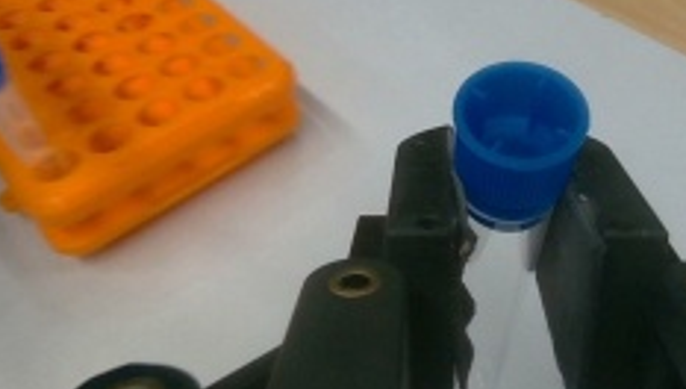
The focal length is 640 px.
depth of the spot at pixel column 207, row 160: 304 mm
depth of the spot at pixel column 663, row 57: 349 mm
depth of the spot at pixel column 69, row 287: 297 mm
